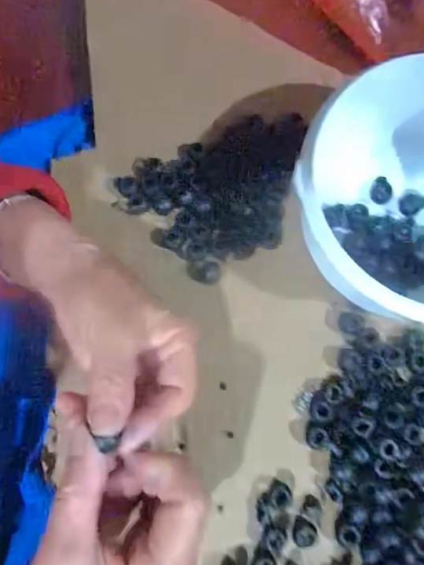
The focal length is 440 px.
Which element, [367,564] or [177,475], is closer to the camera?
[177,475]

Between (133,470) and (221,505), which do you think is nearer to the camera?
(133,470)

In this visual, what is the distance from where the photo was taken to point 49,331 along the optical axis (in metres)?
0.298

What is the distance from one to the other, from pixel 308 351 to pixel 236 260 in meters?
0.080

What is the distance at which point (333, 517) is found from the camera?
0.266 m

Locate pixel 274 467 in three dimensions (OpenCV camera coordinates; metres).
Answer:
(0.040, 0.118, 0.280)

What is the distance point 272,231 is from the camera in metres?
0.315

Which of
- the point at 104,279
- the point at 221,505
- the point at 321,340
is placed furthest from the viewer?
the point at 321,340

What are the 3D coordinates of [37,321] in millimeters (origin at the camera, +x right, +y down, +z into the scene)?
(-117, 26, 296)

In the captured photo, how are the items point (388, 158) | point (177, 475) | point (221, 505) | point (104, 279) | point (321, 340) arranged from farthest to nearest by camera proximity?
1. point (388, 158)
2. point (321, 340)
3. point (221, 505)
4. point (104, 279)
5. point (177, 475)

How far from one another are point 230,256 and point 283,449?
13.3 cm

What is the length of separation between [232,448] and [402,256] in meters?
0.170

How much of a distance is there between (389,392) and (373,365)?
0.063ft

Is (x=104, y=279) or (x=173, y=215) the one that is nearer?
(x=104, y=279)

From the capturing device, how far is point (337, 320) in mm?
300

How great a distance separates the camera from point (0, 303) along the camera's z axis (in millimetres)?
290

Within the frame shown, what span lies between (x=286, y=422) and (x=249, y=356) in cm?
4.9

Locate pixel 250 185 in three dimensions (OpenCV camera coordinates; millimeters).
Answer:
(29, -71, 317)

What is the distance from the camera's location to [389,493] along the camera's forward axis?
264 mm

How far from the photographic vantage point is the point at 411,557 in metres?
0.254

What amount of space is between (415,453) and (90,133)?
0.321 metres

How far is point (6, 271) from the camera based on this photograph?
283 mm

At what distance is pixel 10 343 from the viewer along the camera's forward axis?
29.6 centimetres
